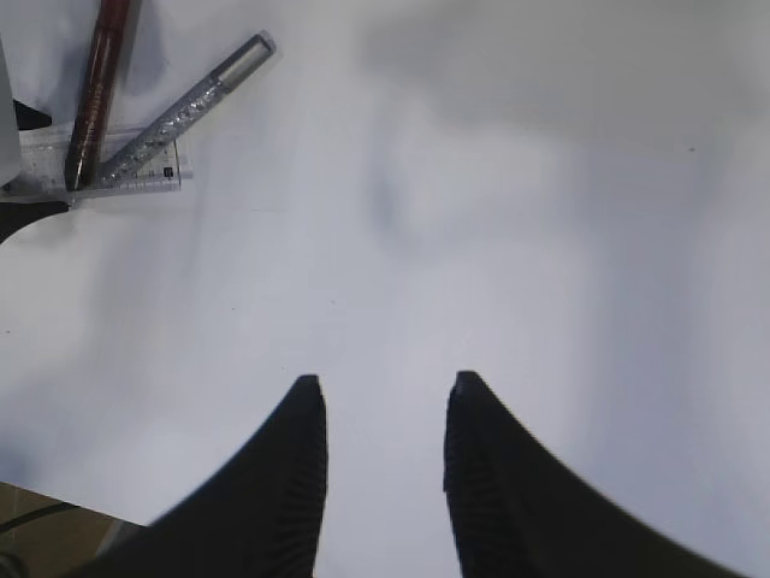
Fingertips to the silver glue pen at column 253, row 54: how far (meters)?
0.239
